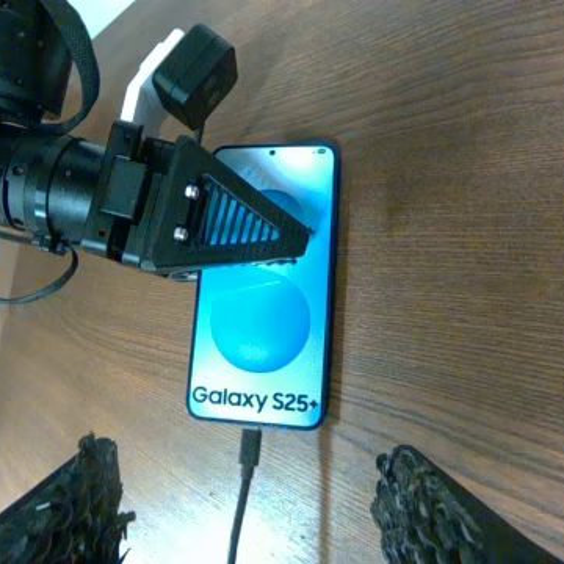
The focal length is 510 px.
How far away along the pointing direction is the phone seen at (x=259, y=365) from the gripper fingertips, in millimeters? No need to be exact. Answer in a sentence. Along where the gripper points, the separation between its tips and the phone is 157 millimetres.
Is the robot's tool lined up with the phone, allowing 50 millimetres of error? No
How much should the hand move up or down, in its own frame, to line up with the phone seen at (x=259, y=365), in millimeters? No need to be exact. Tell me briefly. Shift 84 millimetres down.
